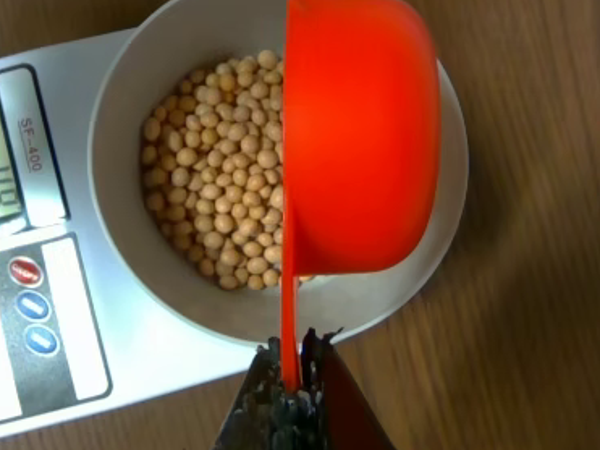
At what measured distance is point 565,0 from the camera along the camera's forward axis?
269 mm

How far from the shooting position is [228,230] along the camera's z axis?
0.613ft

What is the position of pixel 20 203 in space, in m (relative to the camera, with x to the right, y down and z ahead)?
(-0.115, -0.009, 0.211)

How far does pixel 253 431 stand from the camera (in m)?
0.071

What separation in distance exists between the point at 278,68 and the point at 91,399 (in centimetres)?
15.2

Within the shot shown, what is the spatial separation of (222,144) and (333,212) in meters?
0.098

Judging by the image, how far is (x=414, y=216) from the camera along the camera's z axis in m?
0.102

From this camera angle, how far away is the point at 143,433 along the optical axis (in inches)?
9.23

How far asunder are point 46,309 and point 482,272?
198 millimetres

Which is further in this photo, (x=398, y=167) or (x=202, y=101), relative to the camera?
(x=202, y=101)

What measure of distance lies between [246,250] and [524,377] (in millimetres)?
161

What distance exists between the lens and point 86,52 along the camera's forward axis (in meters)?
0.208

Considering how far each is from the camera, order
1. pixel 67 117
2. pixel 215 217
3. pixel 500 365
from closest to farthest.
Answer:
1. pixel 215 217
2. pixel 67 117
3. pixel 500 365

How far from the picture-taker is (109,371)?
214 mm

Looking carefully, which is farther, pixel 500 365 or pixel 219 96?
pixel 500 365

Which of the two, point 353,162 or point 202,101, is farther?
point 202,101

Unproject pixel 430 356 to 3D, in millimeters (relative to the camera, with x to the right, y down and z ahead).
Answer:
(62, 62, 254)

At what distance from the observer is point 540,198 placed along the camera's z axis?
26.5 cm

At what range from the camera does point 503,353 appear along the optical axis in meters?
0.260

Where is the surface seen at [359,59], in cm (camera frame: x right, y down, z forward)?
(1.1, -3.1, 9.6)

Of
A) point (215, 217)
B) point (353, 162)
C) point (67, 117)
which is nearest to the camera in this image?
point (353, 162)

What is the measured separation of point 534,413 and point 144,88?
233mm
